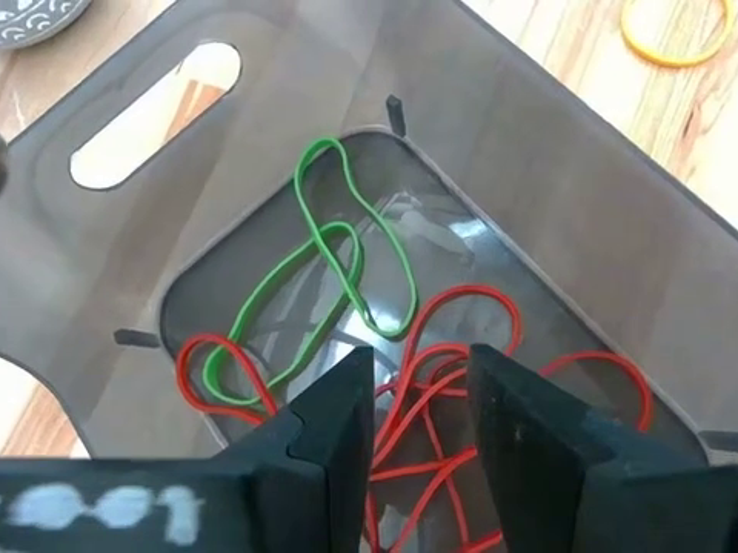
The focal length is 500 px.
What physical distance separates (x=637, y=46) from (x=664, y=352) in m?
0.113

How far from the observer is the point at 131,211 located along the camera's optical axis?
0.689ft

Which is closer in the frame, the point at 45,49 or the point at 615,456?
the point at 615,456

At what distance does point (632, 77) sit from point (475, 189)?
0.234ft

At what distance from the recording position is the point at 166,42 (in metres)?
0.229

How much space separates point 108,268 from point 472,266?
14.6 cm

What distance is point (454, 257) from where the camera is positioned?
0.176 metres

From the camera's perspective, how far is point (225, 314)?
18.8cm

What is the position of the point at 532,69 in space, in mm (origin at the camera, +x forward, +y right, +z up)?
(189, 63, 79)

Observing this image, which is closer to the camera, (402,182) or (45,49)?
(402,182)

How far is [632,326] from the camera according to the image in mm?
160

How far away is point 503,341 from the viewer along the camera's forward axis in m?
0.165

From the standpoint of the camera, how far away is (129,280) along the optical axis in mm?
201

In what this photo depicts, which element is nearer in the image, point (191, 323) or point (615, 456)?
point (615, 456)

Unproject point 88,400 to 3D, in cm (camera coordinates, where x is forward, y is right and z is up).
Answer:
(19.2, -10.8, -4.8)

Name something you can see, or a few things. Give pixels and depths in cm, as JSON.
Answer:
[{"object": "bin", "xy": [86, 231], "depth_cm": 21.2}]

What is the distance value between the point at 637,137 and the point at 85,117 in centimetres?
23.1

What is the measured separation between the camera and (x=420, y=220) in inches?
7.17
